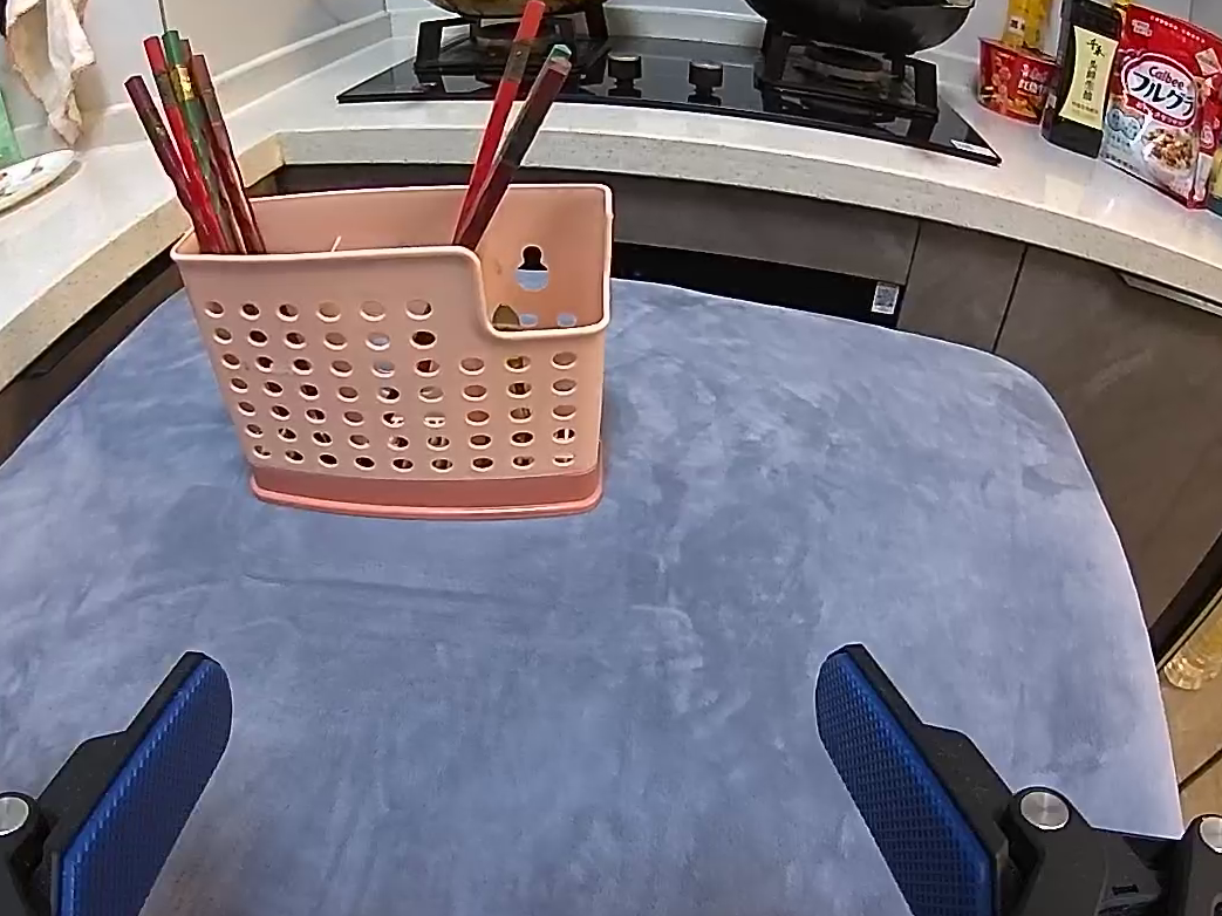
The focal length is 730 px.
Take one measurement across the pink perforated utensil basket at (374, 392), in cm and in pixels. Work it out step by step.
True size ≈ 15.9 cm
Edges: (390, 189), (397, 516)
Size in the image = √((397 - 390)² + (516 - 189)²) = 327 px
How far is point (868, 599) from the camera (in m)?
0.309
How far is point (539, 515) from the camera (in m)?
0.357
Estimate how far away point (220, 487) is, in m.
0.377
